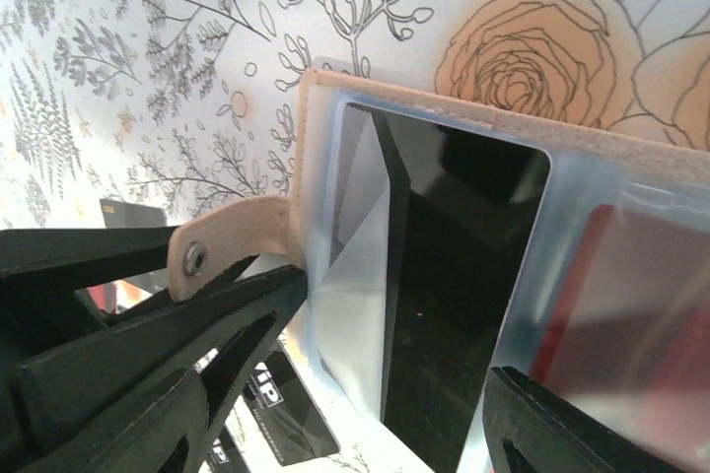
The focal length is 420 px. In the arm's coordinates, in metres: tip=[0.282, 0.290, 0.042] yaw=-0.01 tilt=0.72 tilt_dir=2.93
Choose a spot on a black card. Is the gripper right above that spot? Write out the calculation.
Black card: pixel (279, 401)
Spot straight below the gripper: (409, 346)
Gap right in the picture: about -0.071 m
Gap up in the picture: about -0.062 m
Picture right, in the arm's axes = (cos(yaw), sin(yaw)) = (cos(-0.01), sin(-0.01)) = (1.000, -0.010)
Picture up, in the arm's axes = (-sin(yaw), cos(yaw)) = (0.010, 1.000)
Move = gap right * picture right + gap up * picture up = -0.071 * (1.000, -0.010) + (-0.062) * (0.010, 1.000) = (-0.072, -0.061) m
New position = tip + move = (0.282, 0.290) + (-0.072, -0.061) = (0.210, 0.229) m
Length of the move = sqrt((-0.072)^2 + (-0.061)^2) = 0.094 m
Lined up (within 0.02 m)? 0.094 >= 0.02, so no
